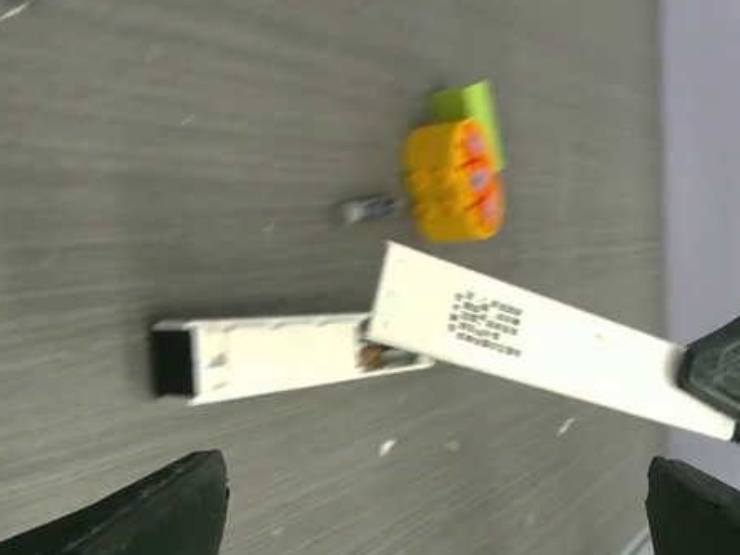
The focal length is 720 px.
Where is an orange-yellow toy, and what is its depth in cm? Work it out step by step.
Position in the image: (454, 186)
Edge pixels: (441, 124), (464, 239)
Apparent size = √((464 - 441)² + (239 - 124)²) = 117 px
Actual size ≈ 6.1 cm
Distance from the camera = focal length · actual size / apparent size = 720 · 6.1 / 117 = 37.5 cm
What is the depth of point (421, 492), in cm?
40.8
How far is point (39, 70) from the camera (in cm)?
22.3
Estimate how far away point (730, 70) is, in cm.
74.1
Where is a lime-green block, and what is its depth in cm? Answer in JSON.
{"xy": [464, 102], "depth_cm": 39.1}
